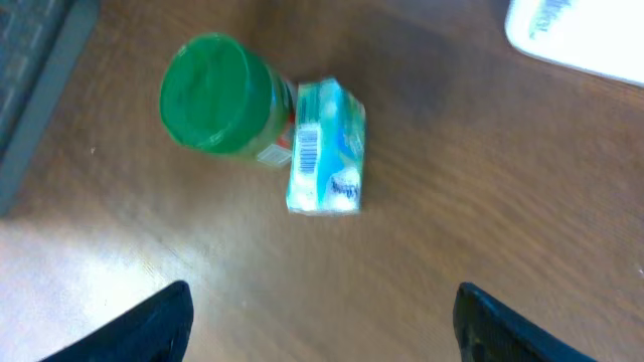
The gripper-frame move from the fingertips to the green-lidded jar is 2.0in to the left, 1.5in up and 4.2in forward.
